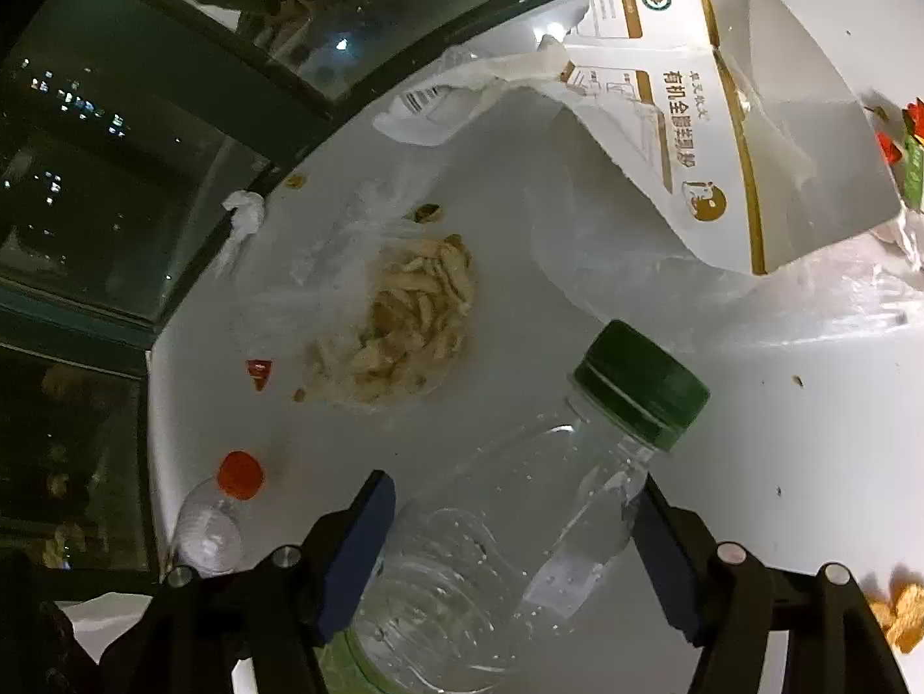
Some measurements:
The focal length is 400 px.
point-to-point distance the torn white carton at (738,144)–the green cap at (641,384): 0.144 m
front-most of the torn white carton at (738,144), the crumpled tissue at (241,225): the torn white carton
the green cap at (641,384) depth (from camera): 0.083 m
